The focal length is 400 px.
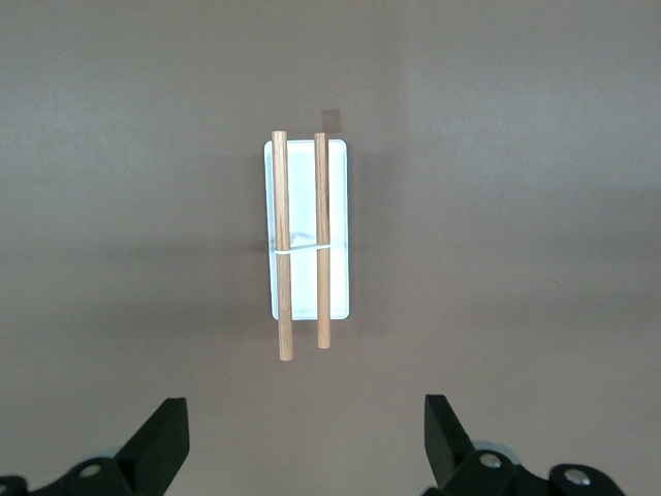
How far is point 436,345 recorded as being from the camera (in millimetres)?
567

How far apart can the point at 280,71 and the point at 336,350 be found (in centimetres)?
37.9

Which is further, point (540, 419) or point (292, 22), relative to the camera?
point (540, 419)

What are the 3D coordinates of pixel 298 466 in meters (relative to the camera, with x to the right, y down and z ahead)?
(-0.052, 0.322, 0.599)

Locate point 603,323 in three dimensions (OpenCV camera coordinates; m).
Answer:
(0.384, 0.102, 0.564)

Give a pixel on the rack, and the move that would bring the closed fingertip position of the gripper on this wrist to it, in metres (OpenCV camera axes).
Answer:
[340, 208], offset (0.019, -0.120, 0.357)

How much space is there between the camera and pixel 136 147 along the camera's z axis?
51.7cm

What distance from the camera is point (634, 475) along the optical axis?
606 millimetres

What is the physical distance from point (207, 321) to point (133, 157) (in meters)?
0.239

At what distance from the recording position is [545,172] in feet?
1.730

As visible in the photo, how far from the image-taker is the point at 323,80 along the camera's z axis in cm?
50.5

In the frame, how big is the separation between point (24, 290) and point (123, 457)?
0.566 metres

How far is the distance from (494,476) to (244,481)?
60.8 centimetres

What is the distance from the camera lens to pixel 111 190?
52.6 centimetres

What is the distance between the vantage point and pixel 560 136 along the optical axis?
0.519m

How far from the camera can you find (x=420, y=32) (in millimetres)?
497

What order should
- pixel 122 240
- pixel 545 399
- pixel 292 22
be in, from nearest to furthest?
pixel 292 22 < pixel 122 240 < pixel 545 399

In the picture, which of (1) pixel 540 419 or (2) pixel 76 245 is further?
(1) pixel 540 419
